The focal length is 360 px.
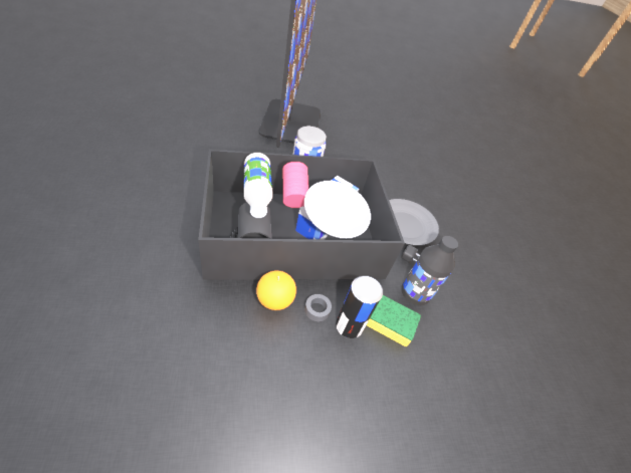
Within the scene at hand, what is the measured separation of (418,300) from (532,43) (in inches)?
84.94

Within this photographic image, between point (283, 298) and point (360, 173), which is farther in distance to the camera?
point (360, 173)

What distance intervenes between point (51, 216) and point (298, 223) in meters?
0.513

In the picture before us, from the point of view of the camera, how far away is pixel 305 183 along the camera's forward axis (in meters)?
0.743

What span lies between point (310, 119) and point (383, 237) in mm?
546

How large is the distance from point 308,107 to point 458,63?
0.957 meters

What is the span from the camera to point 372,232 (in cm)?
85.3

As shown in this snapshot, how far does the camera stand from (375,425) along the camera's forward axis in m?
0.581

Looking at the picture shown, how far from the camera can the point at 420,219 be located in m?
0.922

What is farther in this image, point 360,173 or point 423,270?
point 360,173

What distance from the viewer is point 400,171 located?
1058 millimetres

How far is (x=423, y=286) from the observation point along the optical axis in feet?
2.315

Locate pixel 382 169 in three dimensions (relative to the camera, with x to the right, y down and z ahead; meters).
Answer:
(0.194, -0.195, 1.050)

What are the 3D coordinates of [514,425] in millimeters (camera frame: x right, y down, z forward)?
(341, 323, 618)

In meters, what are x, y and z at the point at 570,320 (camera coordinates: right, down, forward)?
(0.556, 0.184, 0.791)

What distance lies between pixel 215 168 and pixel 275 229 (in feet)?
0.639

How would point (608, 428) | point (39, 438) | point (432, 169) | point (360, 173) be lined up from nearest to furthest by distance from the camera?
point (39, 438) → point (608, 428) → point (360, 173) → point (432, 169)

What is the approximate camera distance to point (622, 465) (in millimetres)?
604

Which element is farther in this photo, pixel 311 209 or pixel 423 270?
pixel 311 209

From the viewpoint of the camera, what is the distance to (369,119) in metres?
1.230

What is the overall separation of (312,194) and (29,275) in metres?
0.544

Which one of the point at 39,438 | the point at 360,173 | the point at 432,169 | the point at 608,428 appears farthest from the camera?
the point at 432,169

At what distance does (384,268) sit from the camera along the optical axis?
752mm
